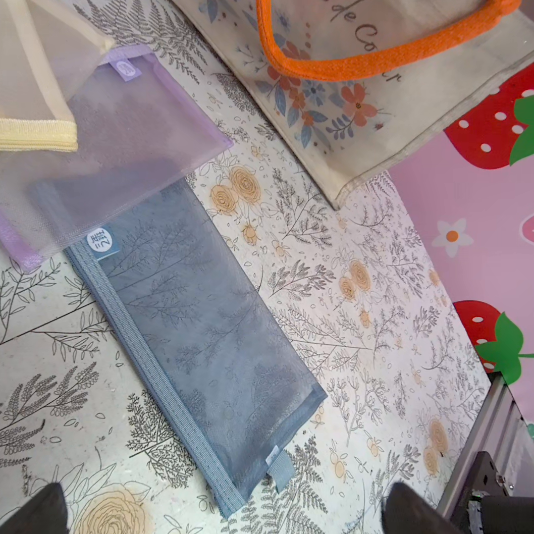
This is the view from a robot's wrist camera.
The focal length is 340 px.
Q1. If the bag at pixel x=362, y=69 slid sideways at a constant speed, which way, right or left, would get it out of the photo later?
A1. Left.

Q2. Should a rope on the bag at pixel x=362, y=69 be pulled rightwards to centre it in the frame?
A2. No.

